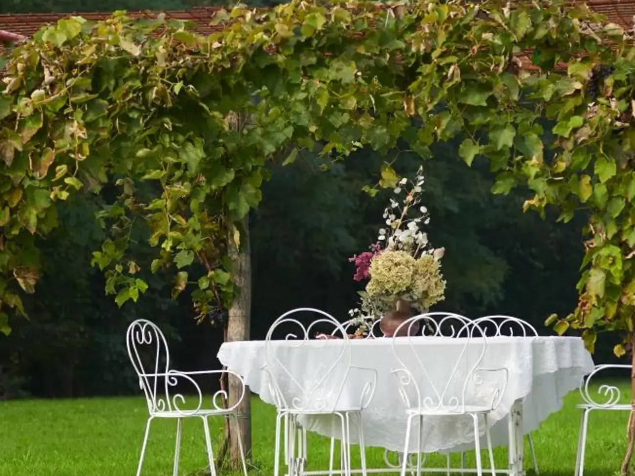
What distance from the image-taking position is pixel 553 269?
60049mm

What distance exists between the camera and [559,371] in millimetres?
18584

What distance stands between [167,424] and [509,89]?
47.2 feet

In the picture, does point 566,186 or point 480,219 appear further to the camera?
point 480,219

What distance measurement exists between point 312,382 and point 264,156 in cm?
117

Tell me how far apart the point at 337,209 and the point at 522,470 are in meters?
31.0

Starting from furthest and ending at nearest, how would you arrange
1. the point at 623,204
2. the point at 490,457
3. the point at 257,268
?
the point at 257,268
the point at 490,457
the point at 623,204

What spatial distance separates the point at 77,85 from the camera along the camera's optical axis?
54.2ft

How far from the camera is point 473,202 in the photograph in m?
55.4

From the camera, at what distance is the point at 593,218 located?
1661cm

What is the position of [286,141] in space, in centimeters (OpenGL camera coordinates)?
(-15, 48, -1782)

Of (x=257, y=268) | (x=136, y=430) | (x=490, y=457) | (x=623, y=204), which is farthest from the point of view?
(x=257, y=268)

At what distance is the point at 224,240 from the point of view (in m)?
20.2

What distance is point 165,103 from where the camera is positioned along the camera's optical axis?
1653 cm

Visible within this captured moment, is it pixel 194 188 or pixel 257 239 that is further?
pixel 257 239

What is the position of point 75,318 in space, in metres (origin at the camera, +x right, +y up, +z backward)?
(-3.17, -1.06, -47.69)

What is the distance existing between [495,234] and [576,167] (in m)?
42.7

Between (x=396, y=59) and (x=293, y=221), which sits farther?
(x=293, y=221)

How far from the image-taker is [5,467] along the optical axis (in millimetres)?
21999

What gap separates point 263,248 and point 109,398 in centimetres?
870

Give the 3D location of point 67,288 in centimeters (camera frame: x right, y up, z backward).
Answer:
(-323, -66, -4705)

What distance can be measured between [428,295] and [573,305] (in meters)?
37.8

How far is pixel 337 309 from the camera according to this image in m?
55.9
